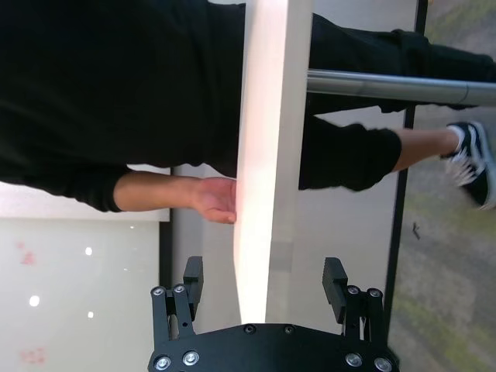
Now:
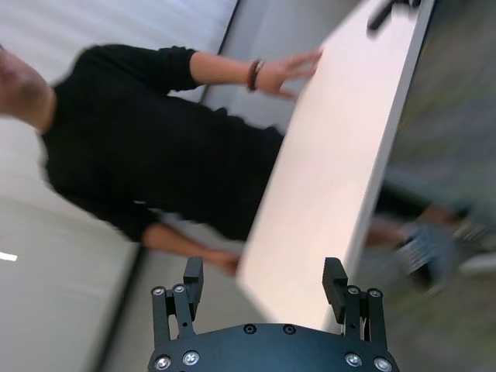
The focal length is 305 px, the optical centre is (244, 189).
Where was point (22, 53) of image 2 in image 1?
out of view
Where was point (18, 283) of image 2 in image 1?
[70, 291]
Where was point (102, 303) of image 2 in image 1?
[150, 291]
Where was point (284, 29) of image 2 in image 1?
out of view
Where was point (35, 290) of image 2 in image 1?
[86, 293]
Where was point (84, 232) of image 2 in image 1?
[108, 231]
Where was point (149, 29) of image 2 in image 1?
out of view
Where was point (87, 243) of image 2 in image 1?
[115, 240]
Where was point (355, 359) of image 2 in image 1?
on the gripper
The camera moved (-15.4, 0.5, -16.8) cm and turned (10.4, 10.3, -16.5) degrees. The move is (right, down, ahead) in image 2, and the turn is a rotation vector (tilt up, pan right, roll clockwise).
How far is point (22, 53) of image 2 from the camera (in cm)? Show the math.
In image 1: out of view, so can't triangulate
Depth by eye: about 115.0 cm
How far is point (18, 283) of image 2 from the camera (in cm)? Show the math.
In image 1: (70, 291)
Lens distortion: small
Corrected for the turn = (70, 291) rotated by (-10.4, -10.3, 16.5) degrees = (-66, 300)
Disparity in x = -66 - 18 = -84 px
Pixels from centre = -66 - 244 = -310 px
Depth = (focal length * move right - pixels from centre * move ahead) / disparity = (305 * (-15.4) - (-310) * (-16.8)) / (-84) = (-4697 - 5208) / (-84) = -9905 / (-84) = 117.9 cm
